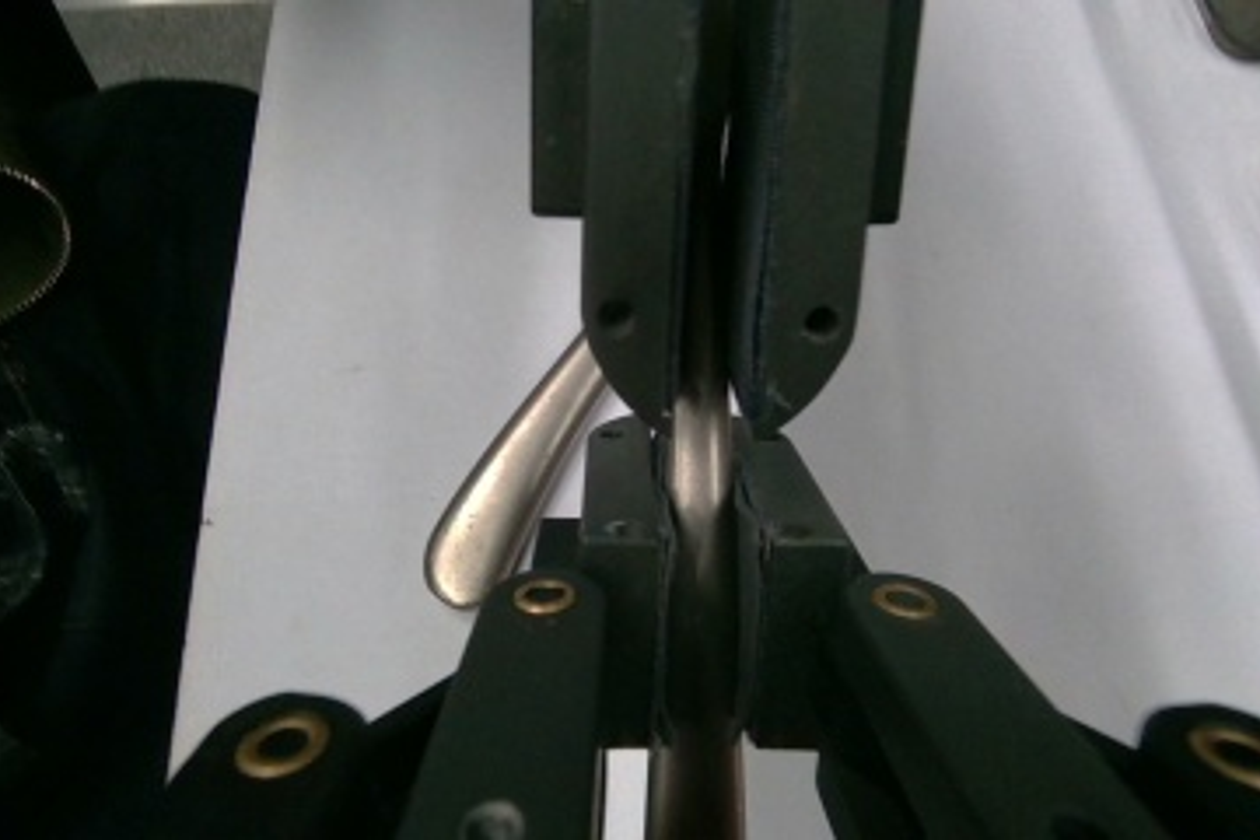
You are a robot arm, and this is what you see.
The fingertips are 2.1 in off the table.
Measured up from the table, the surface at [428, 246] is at 0.0 in.
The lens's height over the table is 6.3 in.
